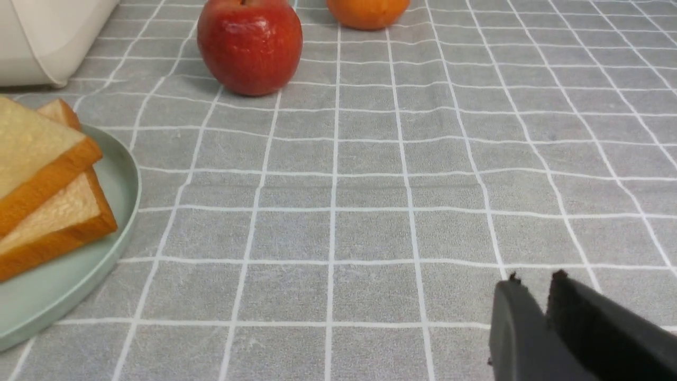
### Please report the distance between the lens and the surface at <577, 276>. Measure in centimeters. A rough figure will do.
Roughly 27 centimeters.

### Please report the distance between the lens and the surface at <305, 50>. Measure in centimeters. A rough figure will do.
Roughly 46 centimeters.

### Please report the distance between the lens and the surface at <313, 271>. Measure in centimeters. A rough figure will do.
Roughly 27 centimeters.

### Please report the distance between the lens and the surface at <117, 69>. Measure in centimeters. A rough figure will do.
Roughly 42 centimeters.

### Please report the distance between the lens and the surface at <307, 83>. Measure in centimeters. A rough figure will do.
Roughly 41 centimeters.

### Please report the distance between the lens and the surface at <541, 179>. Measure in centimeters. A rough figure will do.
Roughly 32 centimeters.

